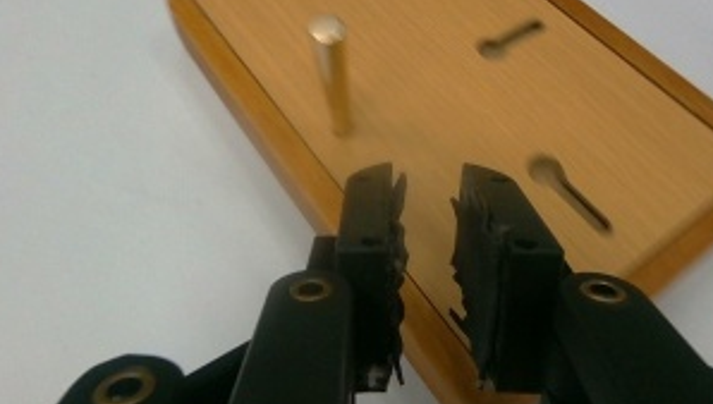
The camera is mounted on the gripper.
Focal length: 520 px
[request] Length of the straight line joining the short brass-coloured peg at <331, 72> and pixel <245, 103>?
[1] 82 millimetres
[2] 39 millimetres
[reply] 2
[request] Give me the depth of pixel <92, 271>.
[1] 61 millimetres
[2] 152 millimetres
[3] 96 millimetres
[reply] 2
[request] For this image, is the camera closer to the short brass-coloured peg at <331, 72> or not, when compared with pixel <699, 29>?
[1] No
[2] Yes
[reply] 2
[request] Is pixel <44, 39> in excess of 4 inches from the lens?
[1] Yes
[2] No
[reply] 1
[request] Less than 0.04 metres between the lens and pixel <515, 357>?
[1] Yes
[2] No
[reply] 2
